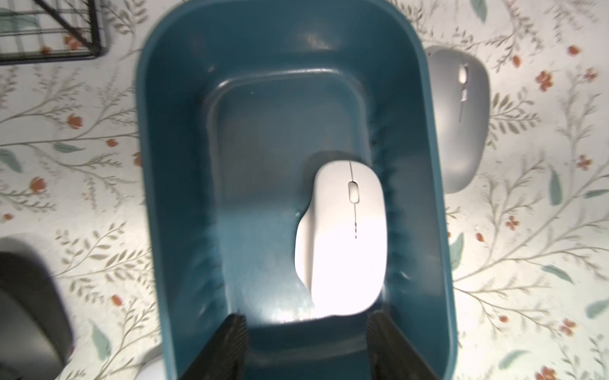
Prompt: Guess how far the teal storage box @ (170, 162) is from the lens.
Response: 14.5cm

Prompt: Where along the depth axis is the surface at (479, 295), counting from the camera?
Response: 20.5cm

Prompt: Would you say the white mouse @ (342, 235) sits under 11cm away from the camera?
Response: no

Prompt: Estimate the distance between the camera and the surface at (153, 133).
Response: 13.2cm

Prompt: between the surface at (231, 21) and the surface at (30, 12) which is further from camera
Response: the surface at (30, 12)

